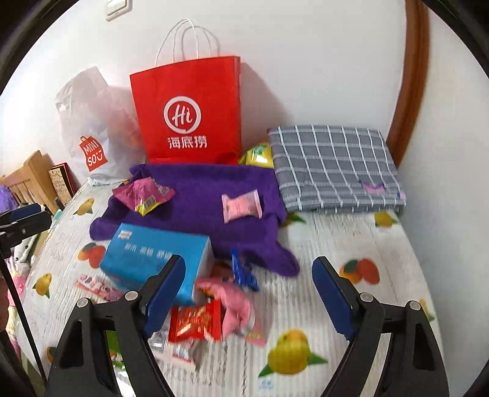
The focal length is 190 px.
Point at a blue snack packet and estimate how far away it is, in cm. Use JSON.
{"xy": [245, 277], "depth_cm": 22.0}
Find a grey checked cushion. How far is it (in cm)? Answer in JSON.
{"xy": [328, 168], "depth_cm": 39.4}
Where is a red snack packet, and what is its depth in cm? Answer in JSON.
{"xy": [191, 321], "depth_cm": 17.7}
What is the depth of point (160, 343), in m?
0.165
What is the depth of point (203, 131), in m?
0.365
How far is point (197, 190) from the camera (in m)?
0.395
